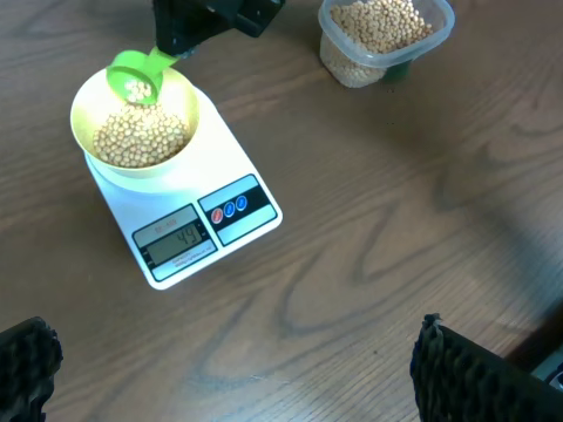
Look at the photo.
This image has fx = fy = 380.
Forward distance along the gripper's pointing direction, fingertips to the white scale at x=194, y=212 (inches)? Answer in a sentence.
The remaining forward travel before the fingers are even with the white scale is 10.7in.
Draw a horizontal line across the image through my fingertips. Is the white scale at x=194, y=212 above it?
Yes.
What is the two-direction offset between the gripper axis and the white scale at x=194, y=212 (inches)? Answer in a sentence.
To line the gripper up with the white scale at x=194, y=212 in its own frame, it should move 1.8in left and 3.8in down.
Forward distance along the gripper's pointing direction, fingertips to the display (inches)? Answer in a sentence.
The remaining forward travel before the fingers are even with the display is 10.0in.
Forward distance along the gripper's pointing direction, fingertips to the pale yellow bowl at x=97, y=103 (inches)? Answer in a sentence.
The remaining forward travel before the fingers are even with the pale yellow bowl is 12.3in.
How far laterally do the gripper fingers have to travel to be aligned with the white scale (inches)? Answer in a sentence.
Centering the tool tip on the white scale calls for a sideways translation of 1.8in left.
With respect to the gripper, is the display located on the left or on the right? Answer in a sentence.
Compared with the jaws, the display is off to the left.
